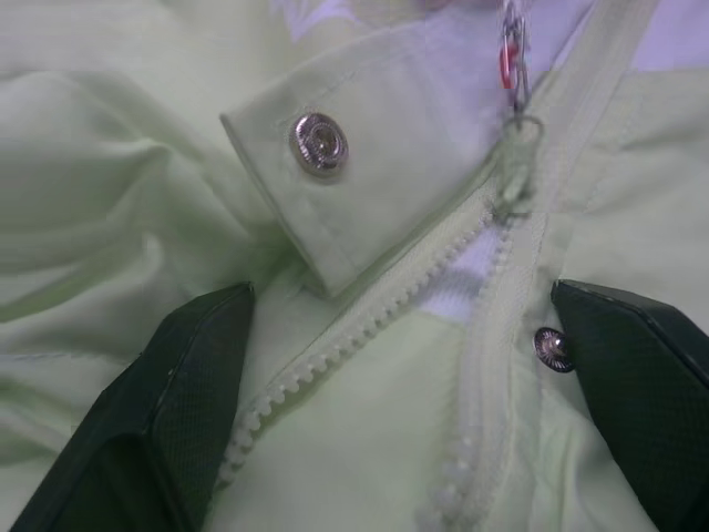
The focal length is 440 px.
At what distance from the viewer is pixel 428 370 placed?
9.0cm

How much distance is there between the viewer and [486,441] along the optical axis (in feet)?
0.252

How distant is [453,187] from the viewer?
105mm

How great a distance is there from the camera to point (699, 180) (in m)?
0.109

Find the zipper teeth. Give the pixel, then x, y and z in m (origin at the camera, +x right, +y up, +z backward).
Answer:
[366, 328], at (0.002, -0.013, -0.094)

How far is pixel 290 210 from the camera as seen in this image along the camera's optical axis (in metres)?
0.083

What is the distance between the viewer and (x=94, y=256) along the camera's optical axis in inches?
3.19

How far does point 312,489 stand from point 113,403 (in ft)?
0.125

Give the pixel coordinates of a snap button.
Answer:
(319, 142)

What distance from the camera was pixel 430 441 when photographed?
0.266 feet

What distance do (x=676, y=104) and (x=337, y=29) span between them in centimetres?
9.2

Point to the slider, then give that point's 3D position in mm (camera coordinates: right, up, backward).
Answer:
(514,123), at (43, 38, -116)

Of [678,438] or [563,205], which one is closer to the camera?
[678,438]

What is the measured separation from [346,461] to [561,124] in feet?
0.329

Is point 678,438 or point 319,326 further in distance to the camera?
point 319,326

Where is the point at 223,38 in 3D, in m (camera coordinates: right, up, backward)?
(-0.033, 0.057, -0.108)

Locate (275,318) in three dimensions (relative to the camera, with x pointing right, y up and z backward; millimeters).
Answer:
(-17, -11, -96)

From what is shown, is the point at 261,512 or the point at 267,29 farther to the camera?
the point at 267,29

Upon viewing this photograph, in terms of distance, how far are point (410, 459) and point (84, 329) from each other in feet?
0.208

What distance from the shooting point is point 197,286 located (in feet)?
0.306
